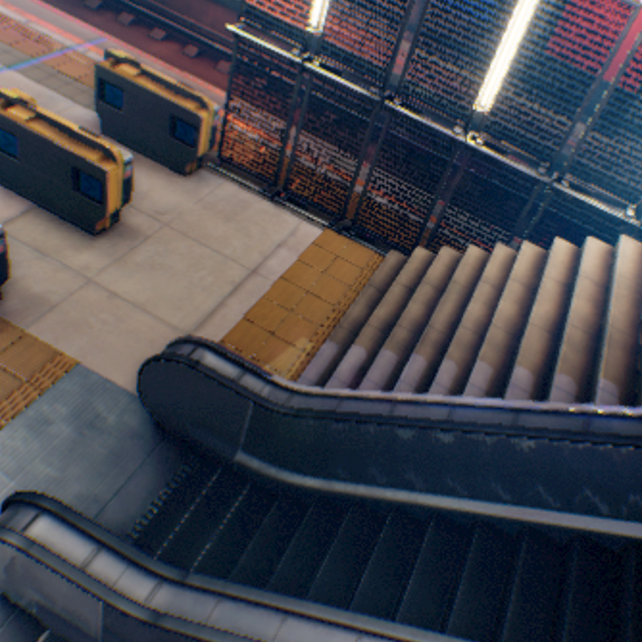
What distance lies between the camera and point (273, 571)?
6049 millimetres

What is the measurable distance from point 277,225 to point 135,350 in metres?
3.20

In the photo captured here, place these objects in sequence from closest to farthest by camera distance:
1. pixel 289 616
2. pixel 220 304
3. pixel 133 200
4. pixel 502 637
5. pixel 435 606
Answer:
pixel 289 616, pixel 502 637, pixel 435 606, pixel 220 304, pixel 133 200

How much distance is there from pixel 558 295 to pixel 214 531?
4.71 meters

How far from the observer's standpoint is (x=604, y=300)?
7115 millimetres

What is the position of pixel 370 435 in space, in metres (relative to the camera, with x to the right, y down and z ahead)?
(0.47, 0.98, 5.60)

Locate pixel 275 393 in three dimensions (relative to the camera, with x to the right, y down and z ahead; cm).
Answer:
(-40, 67, 624)

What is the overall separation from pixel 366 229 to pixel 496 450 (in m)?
5.75

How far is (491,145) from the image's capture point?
805 cm

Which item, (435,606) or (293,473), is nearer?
(435,606)

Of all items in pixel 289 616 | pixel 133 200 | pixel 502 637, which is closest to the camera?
pixel 289 616

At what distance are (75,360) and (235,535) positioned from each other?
2736 mm

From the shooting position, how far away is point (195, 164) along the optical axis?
10205 millimetres

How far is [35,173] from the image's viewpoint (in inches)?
340

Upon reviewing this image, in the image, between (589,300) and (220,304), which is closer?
(589,300)

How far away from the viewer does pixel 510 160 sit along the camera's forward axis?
8.15 meters

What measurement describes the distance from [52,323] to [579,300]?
625cm

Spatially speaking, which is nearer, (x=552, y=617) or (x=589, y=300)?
(x=552, y=617)

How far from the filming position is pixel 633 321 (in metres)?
6.59

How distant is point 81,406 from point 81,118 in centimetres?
575

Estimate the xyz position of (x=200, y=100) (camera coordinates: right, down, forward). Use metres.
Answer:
(-1.80, -3.40, 9.34)

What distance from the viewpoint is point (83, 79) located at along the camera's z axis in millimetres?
11447

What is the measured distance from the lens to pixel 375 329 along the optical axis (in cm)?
809
